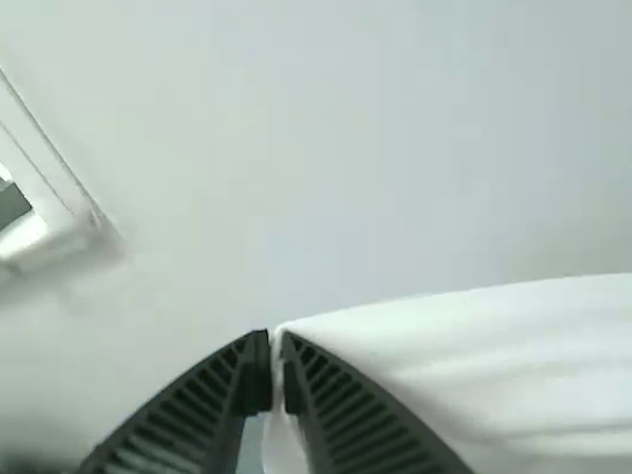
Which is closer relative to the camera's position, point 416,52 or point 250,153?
point 416,52

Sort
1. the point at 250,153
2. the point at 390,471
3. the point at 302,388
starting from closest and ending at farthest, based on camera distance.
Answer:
the point at 390,471, the point at 302,388, the point at 250,153

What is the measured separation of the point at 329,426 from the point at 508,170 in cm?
42.5

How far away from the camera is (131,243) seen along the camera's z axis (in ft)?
1.856

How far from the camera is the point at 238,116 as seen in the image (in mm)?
485

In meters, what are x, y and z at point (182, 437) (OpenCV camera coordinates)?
(-0.024, 0.035, 0.091)

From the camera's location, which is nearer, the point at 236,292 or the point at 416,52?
the point at 416,52

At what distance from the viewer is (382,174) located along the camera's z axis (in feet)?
1.614

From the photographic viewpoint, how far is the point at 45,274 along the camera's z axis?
1.969ft

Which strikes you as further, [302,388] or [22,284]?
[22,284]

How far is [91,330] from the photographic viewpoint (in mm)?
634

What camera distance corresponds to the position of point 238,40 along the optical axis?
455 mm

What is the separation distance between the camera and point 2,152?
1.717 feet

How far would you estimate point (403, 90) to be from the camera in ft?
1.494

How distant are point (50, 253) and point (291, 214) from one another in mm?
281

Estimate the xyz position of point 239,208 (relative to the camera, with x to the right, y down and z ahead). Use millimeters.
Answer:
(-77, -29, 528)

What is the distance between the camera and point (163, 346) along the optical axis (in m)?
0.628

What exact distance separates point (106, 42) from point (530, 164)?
0.391m

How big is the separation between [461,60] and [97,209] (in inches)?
15.21

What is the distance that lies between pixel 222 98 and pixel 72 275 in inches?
11.20

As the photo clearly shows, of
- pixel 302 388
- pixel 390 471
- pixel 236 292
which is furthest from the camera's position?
pixel 236 292

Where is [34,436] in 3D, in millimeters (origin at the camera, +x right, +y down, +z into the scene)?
(-407, 288, 740)

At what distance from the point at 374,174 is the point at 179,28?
0.703 feet
